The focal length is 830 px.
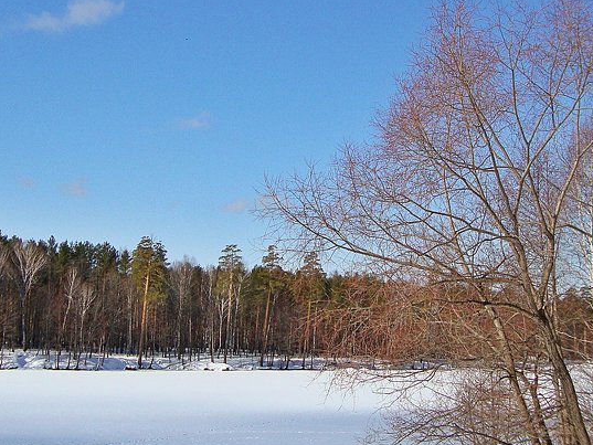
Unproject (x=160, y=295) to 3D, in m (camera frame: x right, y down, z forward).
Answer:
(-12.90, 6.83, 79.26)

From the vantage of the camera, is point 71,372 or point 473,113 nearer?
point 473,113

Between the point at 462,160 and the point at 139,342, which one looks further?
the point at 139,342

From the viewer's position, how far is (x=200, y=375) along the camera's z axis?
6529 cm

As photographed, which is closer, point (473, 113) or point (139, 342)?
point (473, 113)

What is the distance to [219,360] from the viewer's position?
8104 cm

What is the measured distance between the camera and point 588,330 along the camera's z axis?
10.1 m

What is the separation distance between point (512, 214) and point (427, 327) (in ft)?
4.89

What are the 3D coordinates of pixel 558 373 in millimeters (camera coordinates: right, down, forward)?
(2641, 1512, 8560)

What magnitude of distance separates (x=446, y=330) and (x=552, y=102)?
9.10ft

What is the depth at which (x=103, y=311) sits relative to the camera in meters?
78.6

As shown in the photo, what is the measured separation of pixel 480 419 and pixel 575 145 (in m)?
3.20

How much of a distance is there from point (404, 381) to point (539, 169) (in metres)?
2.81

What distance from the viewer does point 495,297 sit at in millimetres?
8736

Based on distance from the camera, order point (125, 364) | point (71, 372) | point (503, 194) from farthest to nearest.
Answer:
1. point (125, 364)
2. point (71, 372)
3. point (503, 194)

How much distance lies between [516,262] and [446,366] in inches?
55.7

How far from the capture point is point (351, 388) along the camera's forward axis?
8968mm

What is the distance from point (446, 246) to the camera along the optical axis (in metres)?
9.08

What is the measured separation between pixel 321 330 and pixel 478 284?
175 cm

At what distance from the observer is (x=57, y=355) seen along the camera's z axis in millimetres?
72407

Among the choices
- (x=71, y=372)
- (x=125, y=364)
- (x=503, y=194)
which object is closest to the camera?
(x=503, y=194)

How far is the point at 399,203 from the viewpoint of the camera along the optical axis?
907cm

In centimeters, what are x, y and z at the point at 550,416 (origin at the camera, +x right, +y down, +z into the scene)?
(263, 199, 882)
